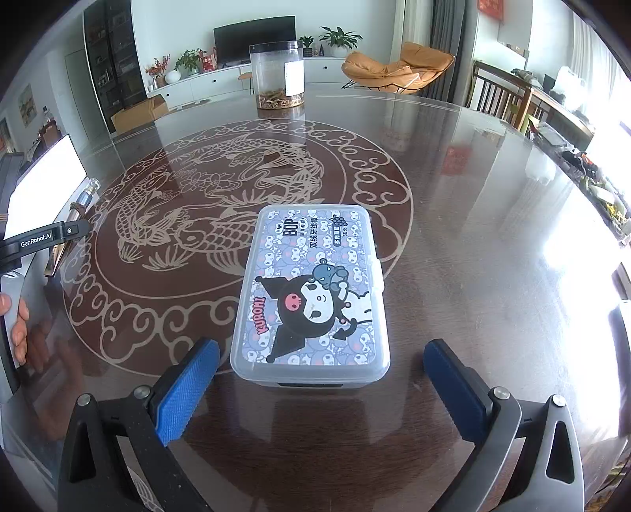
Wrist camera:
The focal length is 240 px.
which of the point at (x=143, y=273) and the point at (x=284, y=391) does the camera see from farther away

the point at (x=143, y=273)

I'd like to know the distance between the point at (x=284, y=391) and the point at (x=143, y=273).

0.126 m

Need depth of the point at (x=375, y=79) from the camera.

1.302 m

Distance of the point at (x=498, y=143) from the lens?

0.289 m

